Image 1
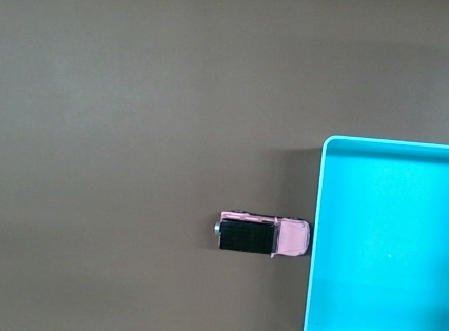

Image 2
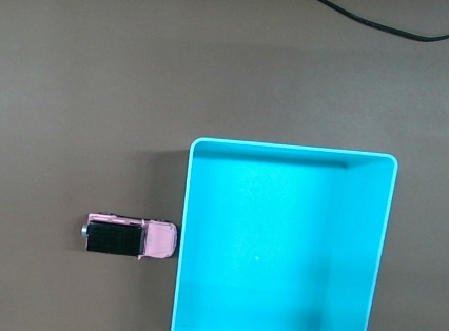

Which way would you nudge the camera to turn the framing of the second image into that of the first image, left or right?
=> Left.
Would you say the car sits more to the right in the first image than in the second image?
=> Yes.
